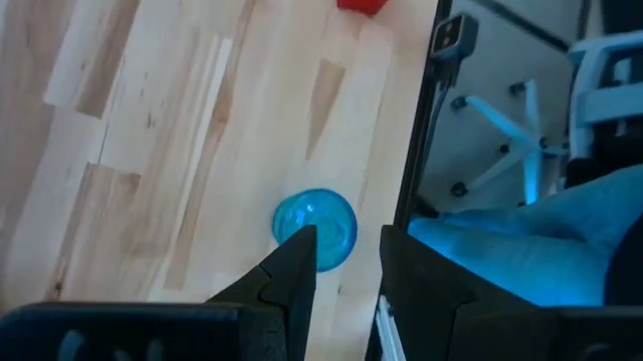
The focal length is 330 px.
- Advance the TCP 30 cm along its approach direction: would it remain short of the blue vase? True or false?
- False.
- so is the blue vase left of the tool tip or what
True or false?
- True.
